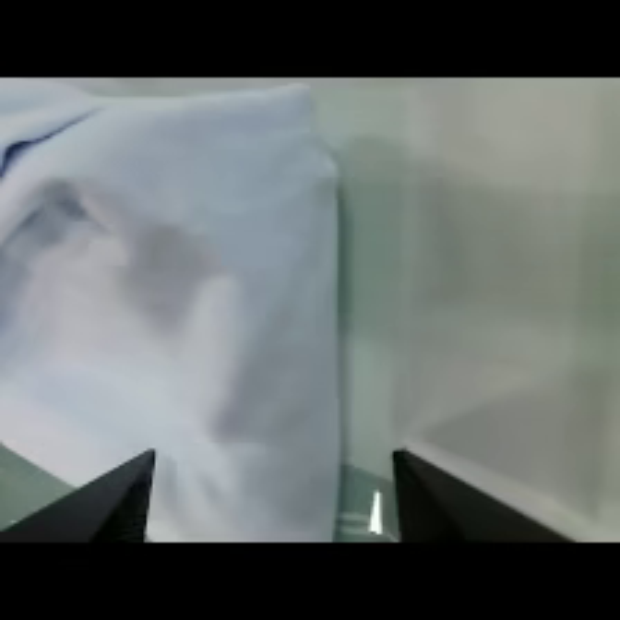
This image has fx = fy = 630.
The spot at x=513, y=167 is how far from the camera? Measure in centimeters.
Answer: Depth: 14.1 centimeters.
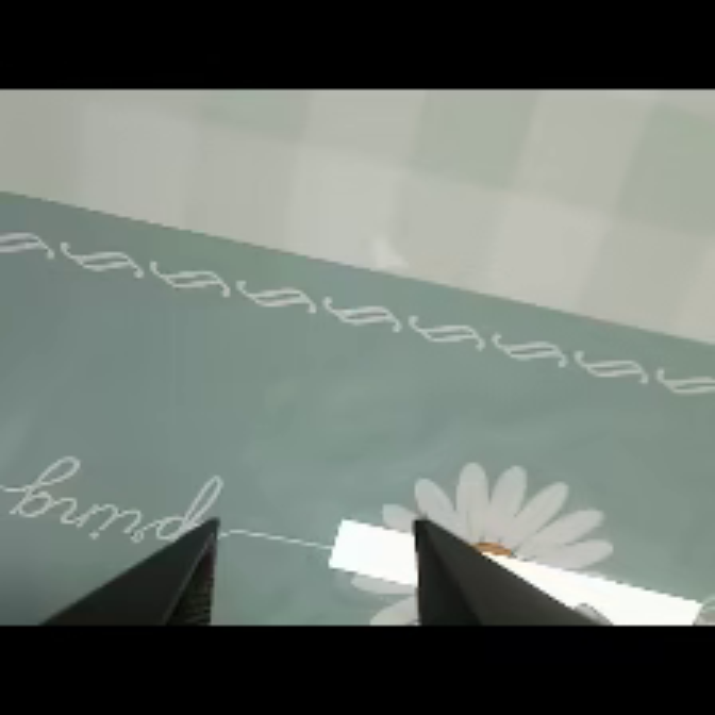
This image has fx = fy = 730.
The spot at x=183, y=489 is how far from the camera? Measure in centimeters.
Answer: Depth: 33.9 centimeters.
